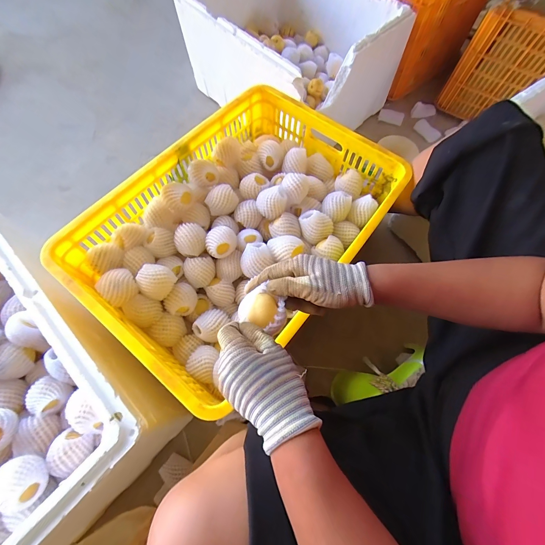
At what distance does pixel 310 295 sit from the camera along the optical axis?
333 mm

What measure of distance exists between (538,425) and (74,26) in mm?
2017

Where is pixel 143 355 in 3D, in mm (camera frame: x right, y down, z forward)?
(-188, 121, 407)

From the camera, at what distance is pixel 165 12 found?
128.6cm

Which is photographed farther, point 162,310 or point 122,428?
point 162,310

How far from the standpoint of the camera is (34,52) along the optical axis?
123.2 centimetres

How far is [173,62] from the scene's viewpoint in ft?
3.906

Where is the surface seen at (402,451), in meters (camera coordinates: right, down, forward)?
(0.161, 0.220, 0.344)

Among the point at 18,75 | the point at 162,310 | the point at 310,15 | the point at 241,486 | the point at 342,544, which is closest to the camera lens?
the point at 342,544

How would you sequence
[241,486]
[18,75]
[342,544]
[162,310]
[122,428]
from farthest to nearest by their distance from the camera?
[18,75], [162,310], [122,428], [241,486], [342,544]

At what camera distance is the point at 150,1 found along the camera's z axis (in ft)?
4.340

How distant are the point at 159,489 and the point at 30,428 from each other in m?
0.307

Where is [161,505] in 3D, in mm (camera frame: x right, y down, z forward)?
(-113, 238, 285)

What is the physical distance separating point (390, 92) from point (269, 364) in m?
1.159

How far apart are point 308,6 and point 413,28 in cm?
39.8

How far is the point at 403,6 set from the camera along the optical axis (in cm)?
82.4

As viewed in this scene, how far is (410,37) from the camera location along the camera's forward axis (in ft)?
2.874

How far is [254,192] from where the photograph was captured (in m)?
0.611

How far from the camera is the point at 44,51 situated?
1.232 meters

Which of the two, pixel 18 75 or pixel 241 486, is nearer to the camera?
pixel 241 486

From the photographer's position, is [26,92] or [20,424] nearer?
[20,424]

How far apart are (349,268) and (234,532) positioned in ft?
0.935

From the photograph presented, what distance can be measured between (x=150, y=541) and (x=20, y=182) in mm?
1136
